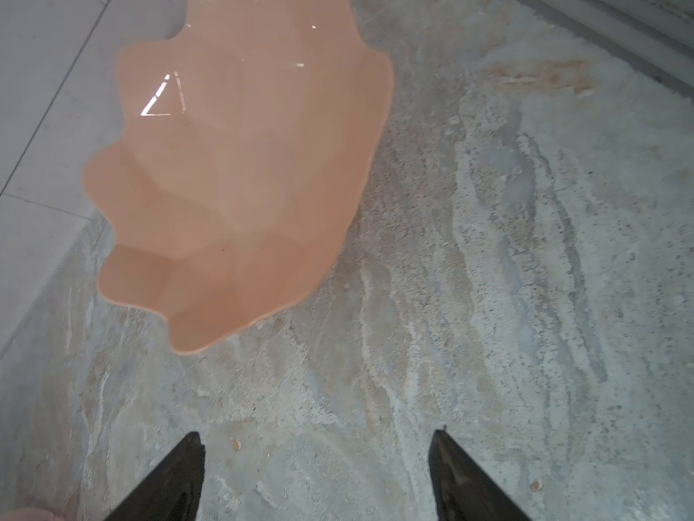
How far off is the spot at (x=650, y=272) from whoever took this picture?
0.165 meters

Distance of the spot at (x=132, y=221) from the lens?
0.235 meters

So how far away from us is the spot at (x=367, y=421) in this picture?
0.193 meters

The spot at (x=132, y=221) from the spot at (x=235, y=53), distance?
0.154 meters

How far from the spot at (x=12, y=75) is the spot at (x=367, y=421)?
0.392 meters

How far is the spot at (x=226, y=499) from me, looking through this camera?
0.216 meters

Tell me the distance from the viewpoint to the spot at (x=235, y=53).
0.232 meters

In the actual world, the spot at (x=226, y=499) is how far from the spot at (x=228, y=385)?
0.083 meters

